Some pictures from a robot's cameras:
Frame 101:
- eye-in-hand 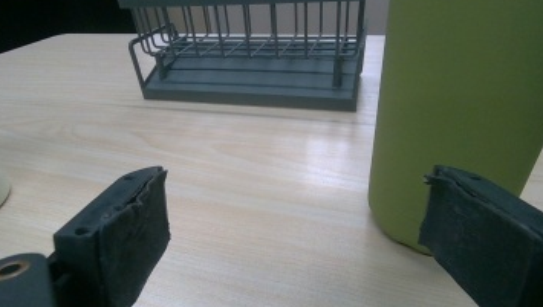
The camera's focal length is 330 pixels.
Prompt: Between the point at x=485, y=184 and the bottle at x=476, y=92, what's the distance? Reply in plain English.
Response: Close to 5.4 cm.

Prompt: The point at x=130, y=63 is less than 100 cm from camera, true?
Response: yes

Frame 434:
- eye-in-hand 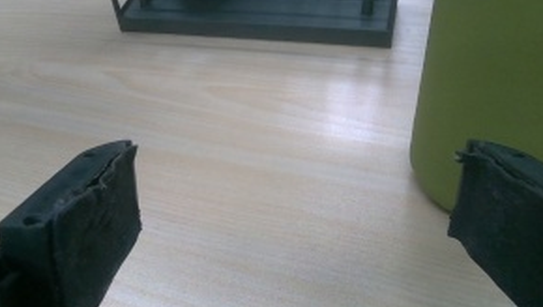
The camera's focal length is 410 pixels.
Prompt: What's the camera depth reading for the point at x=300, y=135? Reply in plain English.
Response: Its depth is about 22.0 cm.

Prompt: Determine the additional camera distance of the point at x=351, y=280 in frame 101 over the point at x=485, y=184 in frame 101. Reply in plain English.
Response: My estimate is 8.1 cm.

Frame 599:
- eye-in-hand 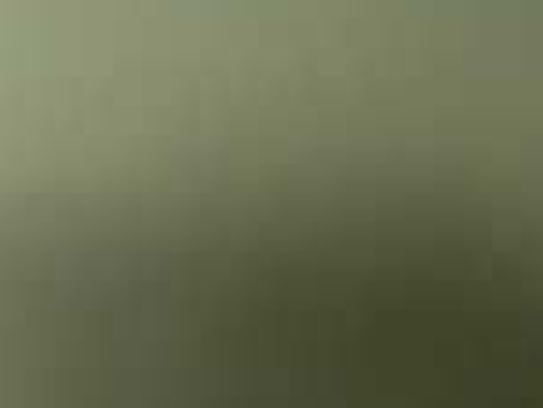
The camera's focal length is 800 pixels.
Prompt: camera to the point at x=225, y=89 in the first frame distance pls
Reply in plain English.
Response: Roughly 33.7 cm from the viewpoint.

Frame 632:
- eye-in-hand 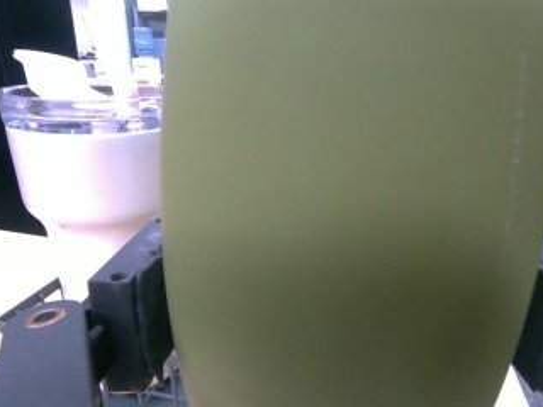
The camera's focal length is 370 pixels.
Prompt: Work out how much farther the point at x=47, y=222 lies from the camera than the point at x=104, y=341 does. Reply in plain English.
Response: Looks like 14.8 cm.

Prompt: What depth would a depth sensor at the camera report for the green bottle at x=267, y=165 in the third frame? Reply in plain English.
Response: Approximately 5.2 cm.

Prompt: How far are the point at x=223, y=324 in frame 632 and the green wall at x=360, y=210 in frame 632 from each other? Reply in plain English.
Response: Estimated: 3.0 cm.

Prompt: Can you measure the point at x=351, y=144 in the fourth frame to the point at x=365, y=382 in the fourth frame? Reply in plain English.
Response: Around 3.9 cm, point to point.

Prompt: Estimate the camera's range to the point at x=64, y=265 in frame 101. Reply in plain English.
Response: 6.1 cm, roughly.

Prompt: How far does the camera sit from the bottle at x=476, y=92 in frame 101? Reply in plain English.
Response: It's about 12.3 cm away.

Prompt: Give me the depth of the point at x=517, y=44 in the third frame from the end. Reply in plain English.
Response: Looks like 12.0 cm.

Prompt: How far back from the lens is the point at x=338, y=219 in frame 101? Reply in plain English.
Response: Close to 20.0 cm.

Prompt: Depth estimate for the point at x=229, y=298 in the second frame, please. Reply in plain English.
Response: Approximately 14.9 cm.

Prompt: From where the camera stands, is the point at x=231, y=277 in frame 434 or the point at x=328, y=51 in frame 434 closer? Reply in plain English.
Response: The point at x=231, y=277 in frame 434 is closest.

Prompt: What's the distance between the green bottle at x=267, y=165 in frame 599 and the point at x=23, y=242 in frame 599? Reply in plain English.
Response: About 1.8 cm.

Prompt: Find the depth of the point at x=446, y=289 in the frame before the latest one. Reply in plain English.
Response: I'd estimate 5.7 cm.

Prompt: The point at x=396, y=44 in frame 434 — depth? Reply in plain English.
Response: Its depth is about 29.8 cm.

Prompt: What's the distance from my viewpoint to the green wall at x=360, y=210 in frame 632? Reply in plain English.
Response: Close to 5.2 cm.

